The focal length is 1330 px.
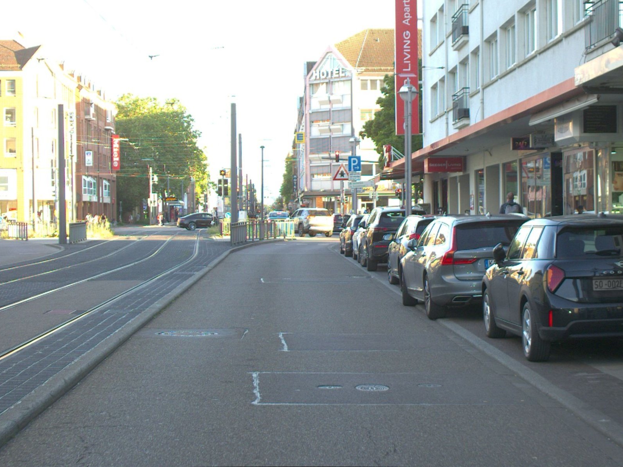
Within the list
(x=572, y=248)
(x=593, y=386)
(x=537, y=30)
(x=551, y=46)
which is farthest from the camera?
(x=537, y=30)

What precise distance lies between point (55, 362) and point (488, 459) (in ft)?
18.6

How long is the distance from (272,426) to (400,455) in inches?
53.7

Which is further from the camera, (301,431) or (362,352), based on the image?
(362,352)

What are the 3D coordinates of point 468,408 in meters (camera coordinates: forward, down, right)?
(10.53, 1.37, 1.23)

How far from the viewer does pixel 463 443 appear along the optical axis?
357 inches

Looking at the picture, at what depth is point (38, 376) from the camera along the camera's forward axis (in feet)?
38.8

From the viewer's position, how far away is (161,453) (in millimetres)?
8488

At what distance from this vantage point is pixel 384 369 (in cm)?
1325

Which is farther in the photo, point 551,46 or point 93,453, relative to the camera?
point 551,46

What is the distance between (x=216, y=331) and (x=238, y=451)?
873cm

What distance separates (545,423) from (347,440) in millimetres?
1720

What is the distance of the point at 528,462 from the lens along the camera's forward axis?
8311 millimetres

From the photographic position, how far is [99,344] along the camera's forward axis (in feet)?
47.7

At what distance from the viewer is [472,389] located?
11.8 metres

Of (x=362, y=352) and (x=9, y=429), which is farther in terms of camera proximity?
(x=362, y=352)

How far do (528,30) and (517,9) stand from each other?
2096mm

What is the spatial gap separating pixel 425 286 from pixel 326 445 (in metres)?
11.8

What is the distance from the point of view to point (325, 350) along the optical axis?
1500 cm

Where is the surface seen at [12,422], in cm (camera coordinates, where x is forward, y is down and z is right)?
(919, 130, -206)

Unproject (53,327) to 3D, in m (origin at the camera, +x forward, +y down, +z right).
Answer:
(16.70, 1.18, -3.24)

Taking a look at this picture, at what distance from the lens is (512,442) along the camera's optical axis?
907cm

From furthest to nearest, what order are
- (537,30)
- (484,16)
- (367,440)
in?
(484,16) → (537,30) → (367,440)
